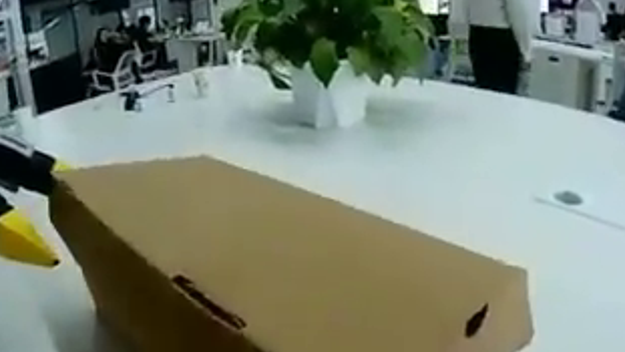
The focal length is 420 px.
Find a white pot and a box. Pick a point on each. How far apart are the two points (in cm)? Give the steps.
White pot: at (322, 107), depth ≈ 75.2 cm
Box: at (300, 312), depth ≈ 13.2 cm
Gap across the image ≈ 24.6 cm
Depth gap = 75.2 − 13.2 = 62.0 cm
Distance = √(gap across the image² + depth gap²) = √(24.6² + 62.0²) = 66.7 cm
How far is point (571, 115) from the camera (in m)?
0.828
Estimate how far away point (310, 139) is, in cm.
71.4
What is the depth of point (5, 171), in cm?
27.5
